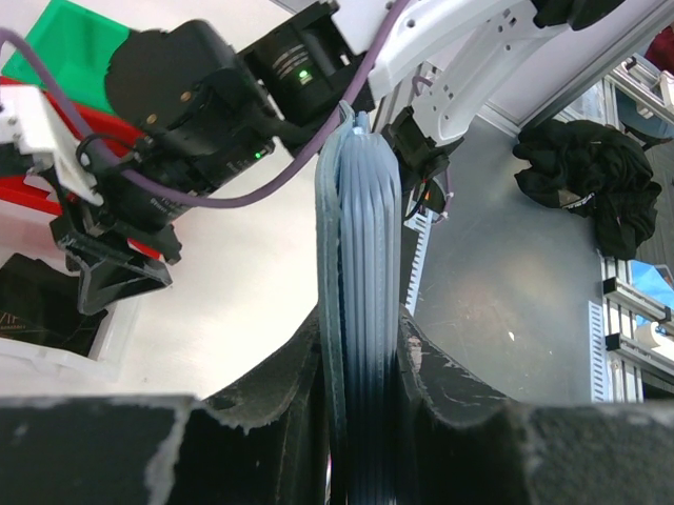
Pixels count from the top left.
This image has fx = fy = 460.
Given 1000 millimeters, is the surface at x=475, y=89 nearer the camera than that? Yes.
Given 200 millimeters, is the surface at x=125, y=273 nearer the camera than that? No.
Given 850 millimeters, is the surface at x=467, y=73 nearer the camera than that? Yes.
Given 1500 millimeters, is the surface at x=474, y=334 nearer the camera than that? Yes.
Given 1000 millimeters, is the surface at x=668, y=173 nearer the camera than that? No.
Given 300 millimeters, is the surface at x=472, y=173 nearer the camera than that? No.
